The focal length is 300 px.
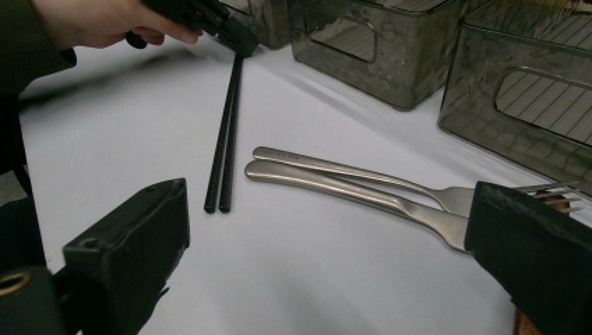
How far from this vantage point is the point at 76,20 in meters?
0.285

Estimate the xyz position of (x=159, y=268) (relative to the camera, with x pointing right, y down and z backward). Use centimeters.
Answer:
(-3.3, 2.5, -7.4)

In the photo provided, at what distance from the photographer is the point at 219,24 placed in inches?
12.27

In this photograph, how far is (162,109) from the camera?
0.291 metres

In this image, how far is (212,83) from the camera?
1.026 feet

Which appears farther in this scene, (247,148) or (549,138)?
(247,148)

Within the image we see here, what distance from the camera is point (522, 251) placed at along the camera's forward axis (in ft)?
0.233

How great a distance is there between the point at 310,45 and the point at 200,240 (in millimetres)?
202

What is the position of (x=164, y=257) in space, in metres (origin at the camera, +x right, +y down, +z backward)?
(-0.033, 0.022, -0.076)

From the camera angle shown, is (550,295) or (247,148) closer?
(550,295)

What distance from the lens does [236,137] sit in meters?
0.247

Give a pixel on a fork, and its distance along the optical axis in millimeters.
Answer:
(377, 175), 197 millimeters

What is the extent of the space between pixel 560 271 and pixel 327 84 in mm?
242

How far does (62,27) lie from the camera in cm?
28.4

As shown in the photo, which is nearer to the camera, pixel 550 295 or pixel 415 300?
pixel 550 295

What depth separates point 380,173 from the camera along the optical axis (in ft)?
0.649

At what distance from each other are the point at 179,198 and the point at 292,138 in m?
0.160

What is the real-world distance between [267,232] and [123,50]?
365mm
